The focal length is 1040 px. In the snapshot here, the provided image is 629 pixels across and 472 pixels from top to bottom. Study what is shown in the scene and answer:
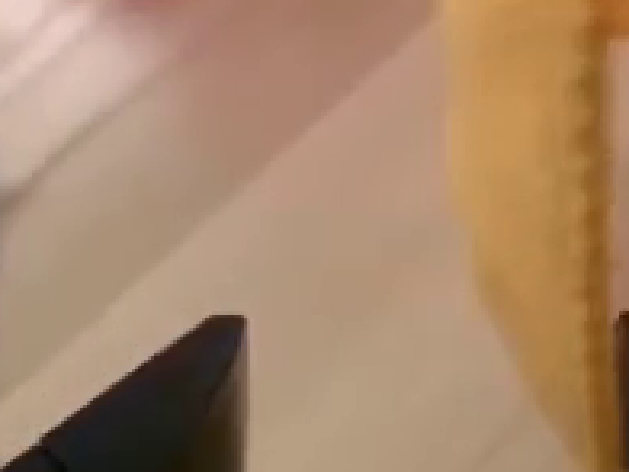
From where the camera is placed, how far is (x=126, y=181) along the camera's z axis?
0.749ft

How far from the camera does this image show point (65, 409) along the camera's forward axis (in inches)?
7.94

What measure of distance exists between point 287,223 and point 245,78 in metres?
0.043

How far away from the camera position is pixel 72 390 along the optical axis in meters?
0.203

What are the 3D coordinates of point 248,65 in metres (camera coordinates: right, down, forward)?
(-0.015, -0.038, 0.231)

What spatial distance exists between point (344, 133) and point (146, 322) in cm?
5.4

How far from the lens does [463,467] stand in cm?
16.1

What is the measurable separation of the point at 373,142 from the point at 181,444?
0.133 metres

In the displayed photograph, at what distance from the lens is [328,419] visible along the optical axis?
0.575 ft

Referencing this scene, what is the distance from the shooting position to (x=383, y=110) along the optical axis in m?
0.207

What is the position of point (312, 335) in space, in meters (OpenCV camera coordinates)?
(0.000, 0.017, 0.186)

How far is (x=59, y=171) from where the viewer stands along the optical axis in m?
0.241

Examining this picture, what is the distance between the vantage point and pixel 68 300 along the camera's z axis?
21.7 centimetres

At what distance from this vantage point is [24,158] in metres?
0.249

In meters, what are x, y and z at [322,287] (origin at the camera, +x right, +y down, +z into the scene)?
(0.001, 0.009, 0.191)
